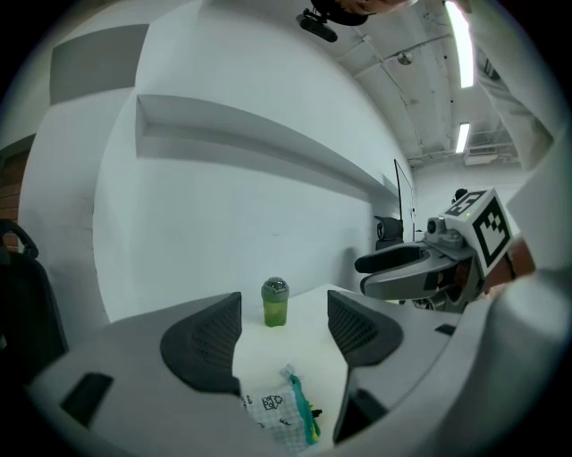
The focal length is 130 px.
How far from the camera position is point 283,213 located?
2.142ft

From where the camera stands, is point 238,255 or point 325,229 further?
point 325,229

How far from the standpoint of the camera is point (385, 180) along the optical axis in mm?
1155

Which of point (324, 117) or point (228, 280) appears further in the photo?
point (324, 117)

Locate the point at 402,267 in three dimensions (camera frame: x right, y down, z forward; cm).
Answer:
(12.1, 4.2, 11.1)

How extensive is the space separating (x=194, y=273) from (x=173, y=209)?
245 mm

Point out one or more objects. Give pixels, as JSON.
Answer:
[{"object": "pouch", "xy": [274, 412]}]

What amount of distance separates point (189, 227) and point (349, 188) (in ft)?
3.559

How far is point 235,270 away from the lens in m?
0.517

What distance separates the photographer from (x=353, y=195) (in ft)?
3.393

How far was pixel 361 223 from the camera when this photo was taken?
1102 mm

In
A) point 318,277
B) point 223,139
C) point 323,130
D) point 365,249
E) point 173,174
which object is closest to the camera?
point 173,174

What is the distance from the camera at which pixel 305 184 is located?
0.733 m

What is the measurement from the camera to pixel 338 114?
709 mm

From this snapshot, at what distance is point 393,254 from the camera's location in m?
0.159

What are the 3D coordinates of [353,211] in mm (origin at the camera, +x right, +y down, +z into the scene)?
(548, -131, 1023)

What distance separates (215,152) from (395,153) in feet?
8.177

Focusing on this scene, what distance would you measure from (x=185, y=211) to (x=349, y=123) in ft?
3.774
